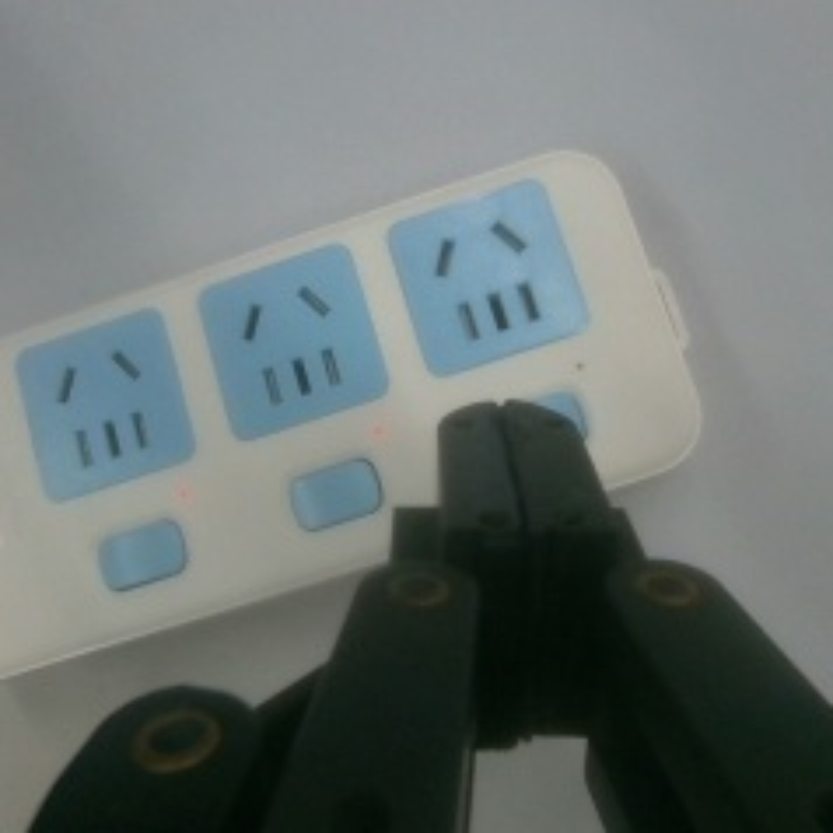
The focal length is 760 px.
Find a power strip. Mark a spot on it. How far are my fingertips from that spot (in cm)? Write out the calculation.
Where the fingertips would meet: pixel (493, 457), depth ≈ 11.2 cm
Power strip: pixel (159, 456), depth ≈ 15.6 cm
Forward = object depth - fingertip depth = 15.6 - 11.2 = 4.4 cm
Right of the fingertips ≈ -6.5 cm
Down from the fingertips ≈ 0.3 cm
Straight-line distance = sqrt(forward^2 + right^2 + down^2) = sqrt(4.4^2 + (-6.5)^2 + 0.3^2) = 7.9 cm
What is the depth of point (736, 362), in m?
0.178
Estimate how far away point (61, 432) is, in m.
0.159
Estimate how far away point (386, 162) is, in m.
0.192
